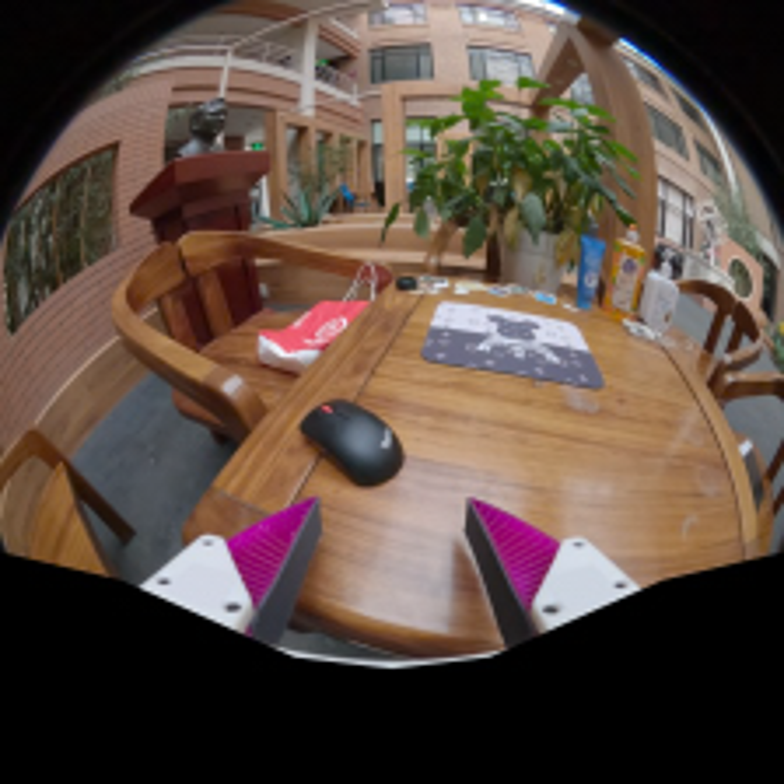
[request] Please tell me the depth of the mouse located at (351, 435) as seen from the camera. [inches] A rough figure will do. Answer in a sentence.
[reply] The mouse located at (351, 435) is at a depth of 10 inches.
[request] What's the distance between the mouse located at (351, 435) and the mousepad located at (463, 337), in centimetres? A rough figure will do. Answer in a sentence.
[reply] The 3D distance between the mouse located at (351, 435) and the mousepad located at (463, 337) comes to 25 centimetres.
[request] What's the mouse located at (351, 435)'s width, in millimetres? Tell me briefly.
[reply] Measured across, the mouse located at (351, 435) comes to 50 millimetres.
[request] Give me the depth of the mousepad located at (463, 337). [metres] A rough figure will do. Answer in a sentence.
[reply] Measured from the camera, the mousepad located at (463, 337) is 0.43 metres away.
